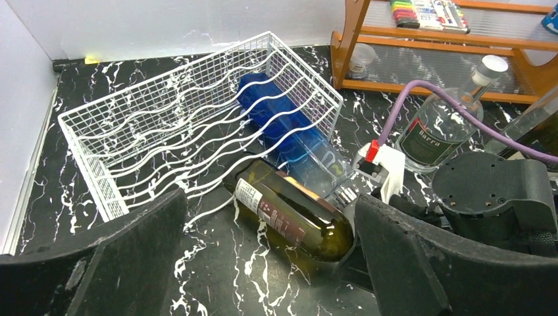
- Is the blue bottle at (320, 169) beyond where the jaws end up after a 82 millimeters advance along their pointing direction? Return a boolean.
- True
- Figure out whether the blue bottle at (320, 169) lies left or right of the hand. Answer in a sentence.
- For alignment with the blue bottle at (320, 169), the direction of travel is right.
